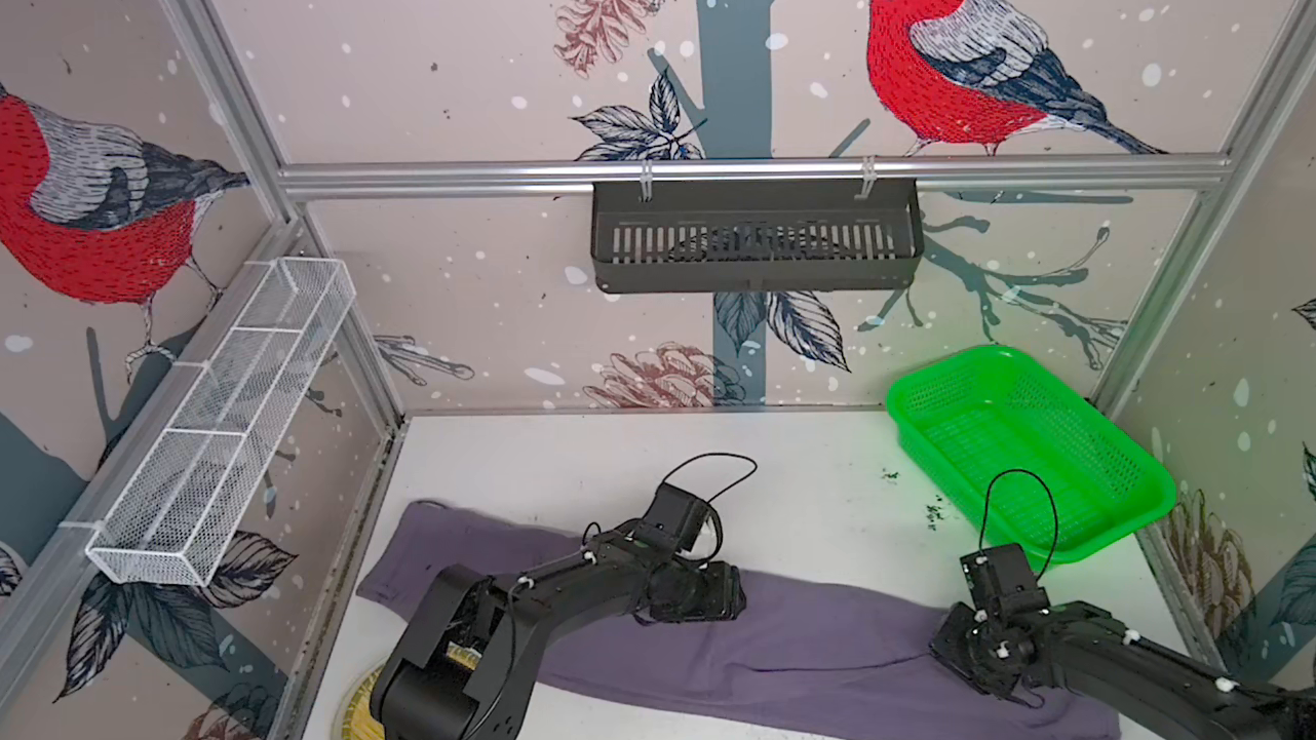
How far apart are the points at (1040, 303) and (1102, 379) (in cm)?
19.9
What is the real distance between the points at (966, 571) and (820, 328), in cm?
54.0
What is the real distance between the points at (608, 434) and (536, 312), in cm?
22.9
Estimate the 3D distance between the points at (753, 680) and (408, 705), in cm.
49.2
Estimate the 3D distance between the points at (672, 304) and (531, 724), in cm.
63.6
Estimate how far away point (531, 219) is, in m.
1.050
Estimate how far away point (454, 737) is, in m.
0.504
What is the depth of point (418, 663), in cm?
52.7
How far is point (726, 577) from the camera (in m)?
0.884
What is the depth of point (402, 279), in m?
1.112
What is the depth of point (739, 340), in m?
1.209
